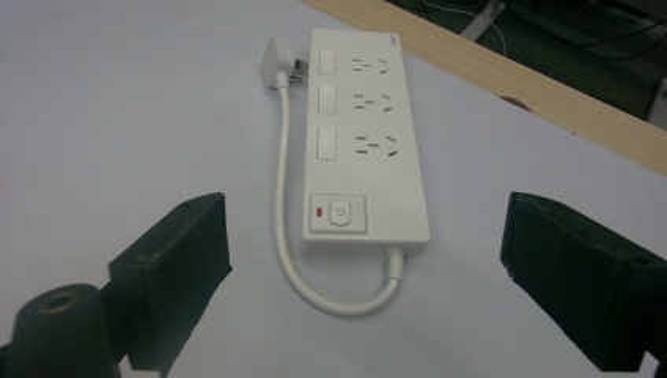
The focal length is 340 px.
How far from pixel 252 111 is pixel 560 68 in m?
1.557

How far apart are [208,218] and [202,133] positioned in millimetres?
218

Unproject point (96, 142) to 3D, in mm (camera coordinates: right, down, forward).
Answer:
(-187, -36, 269)

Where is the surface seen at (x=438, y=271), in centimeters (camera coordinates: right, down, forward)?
(7.3, 5.8, 23.8)

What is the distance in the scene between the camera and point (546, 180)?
0.284 meters

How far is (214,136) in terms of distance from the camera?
0.281 m

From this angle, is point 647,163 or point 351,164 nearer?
point 351,164

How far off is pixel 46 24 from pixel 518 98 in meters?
0.482

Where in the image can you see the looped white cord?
(335, 309)

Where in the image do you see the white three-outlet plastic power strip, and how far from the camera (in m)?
(364, 137), 0.261 m

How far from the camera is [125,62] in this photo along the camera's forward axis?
315 millimetres

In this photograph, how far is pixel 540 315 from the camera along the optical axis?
0.748ft

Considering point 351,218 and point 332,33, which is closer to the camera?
point 351,218

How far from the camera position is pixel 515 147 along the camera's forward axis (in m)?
0.299

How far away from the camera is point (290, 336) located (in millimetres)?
210

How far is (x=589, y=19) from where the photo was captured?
159.0 centimetres

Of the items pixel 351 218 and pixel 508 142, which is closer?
pixel 351 218

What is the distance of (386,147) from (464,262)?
10.0 centimetres

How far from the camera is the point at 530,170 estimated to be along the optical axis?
0.943 ft
